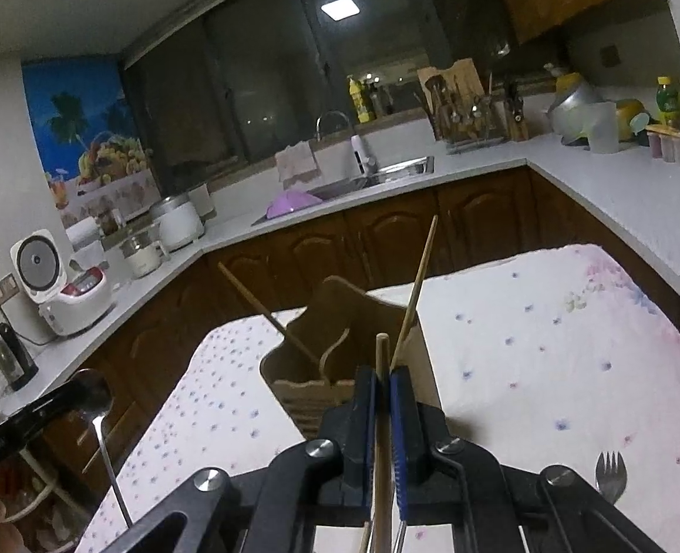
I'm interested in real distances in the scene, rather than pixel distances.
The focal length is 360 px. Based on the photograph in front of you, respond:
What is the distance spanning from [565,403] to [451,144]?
1.431 metres

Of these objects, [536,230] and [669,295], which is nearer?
[669,295]

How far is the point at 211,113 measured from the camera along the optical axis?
203.1 centimetres

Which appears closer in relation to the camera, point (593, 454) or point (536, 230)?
point (593, 454)

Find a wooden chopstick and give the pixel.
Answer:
[383, 443]

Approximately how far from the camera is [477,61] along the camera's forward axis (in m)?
1.529

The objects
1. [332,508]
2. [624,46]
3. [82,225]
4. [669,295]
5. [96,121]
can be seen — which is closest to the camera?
[332,508]

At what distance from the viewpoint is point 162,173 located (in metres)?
2.257

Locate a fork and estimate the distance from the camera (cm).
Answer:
[610,473], 21.0 cm

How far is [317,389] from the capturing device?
1.038 ft

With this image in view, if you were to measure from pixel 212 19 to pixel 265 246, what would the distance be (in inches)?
62.94

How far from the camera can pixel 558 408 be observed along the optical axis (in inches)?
11.93

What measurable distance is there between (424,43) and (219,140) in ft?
4.417

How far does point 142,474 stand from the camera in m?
0.424

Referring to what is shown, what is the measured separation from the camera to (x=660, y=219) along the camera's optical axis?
1.395ft

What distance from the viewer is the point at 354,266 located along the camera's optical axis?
1456mm

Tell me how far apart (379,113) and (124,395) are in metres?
1.672

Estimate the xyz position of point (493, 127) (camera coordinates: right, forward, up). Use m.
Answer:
(0.678, 1.433, 0.682)

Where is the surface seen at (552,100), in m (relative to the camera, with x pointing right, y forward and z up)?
(0.997, 1.370, 0.859)
